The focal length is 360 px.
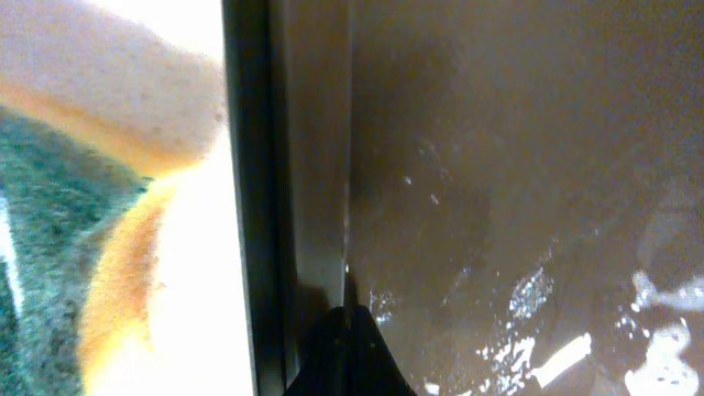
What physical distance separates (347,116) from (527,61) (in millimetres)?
42

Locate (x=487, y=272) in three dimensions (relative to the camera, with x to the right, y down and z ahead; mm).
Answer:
(35, 19, 94)

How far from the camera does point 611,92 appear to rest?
0.259ft

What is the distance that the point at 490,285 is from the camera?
9.5 centimetres

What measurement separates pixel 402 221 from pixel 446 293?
2.4cm

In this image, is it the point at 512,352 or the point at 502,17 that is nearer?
the point at 502,17

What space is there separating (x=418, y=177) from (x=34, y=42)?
0.093 metres

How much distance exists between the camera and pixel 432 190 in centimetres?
8.9

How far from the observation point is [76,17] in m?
0.077

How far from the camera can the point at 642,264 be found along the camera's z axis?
89mm

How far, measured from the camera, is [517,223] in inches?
3.53

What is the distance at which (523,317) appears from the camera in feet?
0.317

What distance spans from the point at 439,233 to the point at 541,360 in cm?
4.8

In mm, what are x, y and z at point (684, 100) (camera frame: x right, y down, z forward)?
(73, -22, 78)

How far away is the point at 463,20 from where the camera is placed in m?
0.078

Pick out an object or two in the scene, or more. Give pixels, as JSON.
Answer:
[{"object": "green-and-yellow sponge", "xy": [76, 230]}]
